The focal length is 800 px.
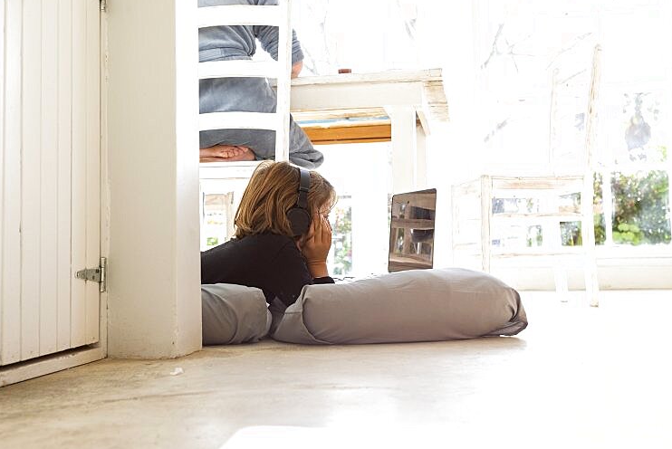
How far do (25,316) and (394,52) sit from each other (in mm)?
3974

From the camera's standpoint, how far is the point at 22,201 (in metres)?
1.40

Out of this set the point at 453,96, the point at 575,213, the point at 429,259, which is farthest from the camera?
the point at 453,96

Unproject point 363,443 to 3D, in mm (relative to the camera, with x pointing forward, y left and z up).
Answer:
(951, -32, -256)

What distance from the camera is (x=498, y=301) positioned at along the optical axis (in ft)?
6.74

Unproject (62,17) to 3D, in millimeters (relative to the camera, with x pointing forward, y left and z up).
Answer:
(1561, 544, 411)

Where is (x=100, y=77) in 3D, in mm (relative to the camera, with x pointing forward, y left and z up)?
(1745, 519, 325)

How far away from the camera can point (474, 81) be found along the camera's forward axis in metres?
4.86

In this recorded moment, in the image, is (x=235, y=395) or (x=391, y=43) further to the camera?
(x=391, y=43)

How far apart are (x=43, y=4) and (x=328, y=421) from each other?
3.17 ft

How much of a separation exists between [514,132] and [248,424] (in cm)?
409

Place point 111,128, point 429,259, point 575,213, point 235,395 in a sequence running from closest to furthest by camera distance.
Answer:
point 235,395 → point 111,128 → point 429,259 → point 575,213

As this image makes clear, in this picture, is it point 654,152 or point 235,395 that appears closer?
point 235,395

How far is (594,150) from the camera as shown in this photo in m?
3.30

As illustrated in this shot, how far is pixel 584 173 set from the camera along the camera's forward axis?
3.31m

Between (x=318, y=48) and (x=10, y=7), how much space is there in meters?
3.87

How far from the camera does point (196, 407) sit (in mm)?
1164

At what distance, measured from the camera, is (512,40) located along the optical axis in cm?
489

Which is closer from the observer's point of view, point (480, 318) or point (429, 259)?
point (480, 318)

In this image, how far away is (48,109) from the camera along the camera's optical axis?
150 centimetres

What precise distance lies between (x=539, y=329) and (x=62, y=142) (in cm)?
144

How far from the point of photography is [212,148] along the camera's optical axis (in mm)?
2754

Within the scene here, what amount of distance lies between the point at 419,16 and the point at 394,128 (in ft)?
8.00
